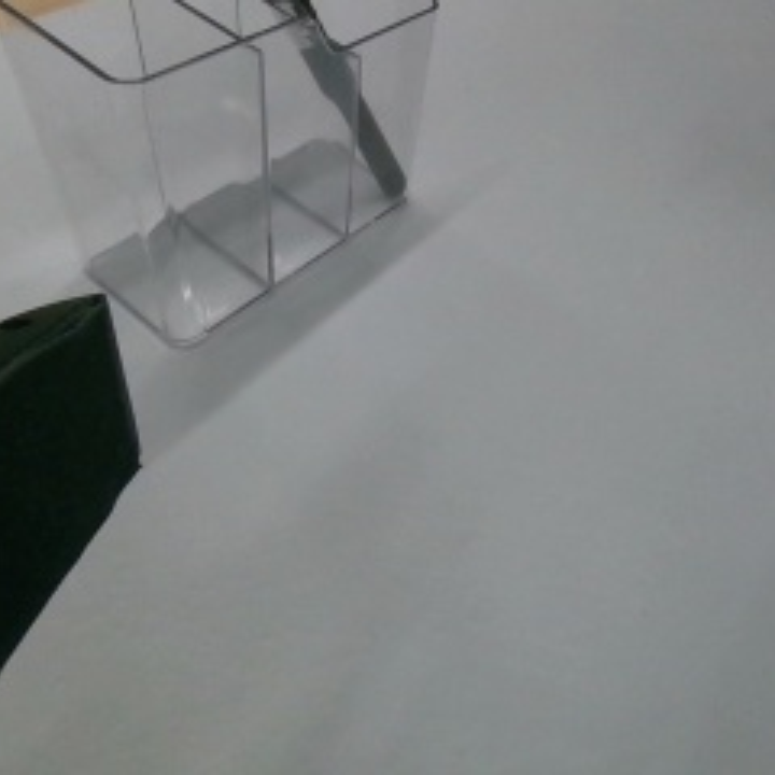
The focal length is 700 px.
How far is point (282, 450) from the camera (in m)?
0.229
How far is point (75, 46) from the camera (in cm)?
20.9
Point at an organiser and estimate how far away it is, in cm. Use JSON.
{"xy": [227, 108], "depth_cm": 19.2}
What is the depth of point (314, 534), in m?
0.213
